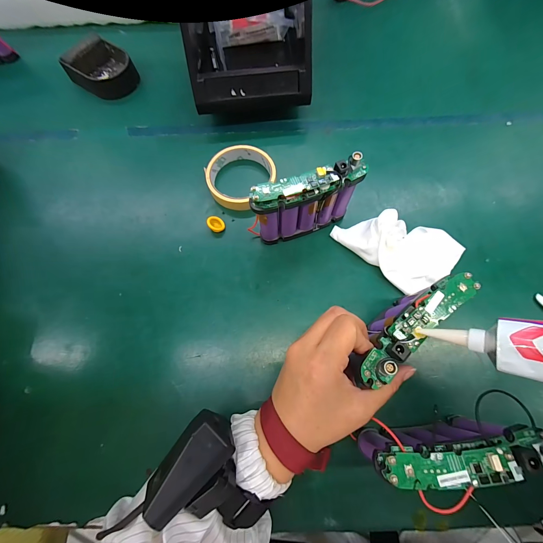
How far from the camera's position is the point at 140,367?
28.2cm

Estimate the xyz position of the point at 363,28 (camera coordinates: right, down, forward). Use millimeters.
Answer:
(156, -409, 447)

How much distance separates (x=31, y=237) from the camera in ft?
1.085

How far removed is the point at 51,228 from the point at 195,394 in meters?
0.278

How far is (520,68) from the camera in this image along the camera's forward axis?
1.297 ft

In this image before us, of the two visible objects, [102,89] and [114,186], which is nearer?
[114,186]

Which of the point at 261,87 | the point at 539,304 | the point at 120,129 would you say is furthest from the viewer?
the point at 120,129

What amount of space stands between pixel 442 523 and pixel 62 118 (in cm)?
67.6

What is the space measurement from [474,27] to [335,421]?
620 millimetres

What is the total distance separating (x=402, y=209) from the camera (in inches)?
13.15

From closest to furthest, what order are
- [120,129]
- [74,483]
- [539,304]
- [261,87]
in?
[74,483] < [539,304] < [261,87] < [120,129]

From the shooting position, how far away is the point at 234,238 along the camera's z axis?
33.3cm

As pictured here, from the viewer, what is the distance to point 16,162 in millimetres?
380

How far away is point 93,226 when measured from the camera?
339mm

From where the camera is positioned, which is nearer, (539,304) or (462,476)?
(462,476)

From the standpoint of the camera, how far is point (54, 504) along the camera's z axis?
0.821 ft

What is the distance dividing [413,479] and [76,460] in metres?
0.305

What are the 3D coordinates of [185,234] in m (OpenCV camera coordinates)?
(-0.108, -0.046, 0.335)

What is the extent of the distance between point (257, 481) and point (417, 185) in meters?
0.365

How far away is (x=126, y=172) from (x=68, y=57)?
0.687 ft

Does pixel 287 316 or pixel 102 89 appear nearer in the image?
pixel 287 316

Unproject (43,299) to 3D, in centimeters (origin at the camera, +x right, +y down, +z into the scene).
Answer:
(-26.8, 3.3, 31.2)

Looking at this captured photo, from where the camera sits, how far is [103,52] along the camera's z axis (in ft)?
1.384
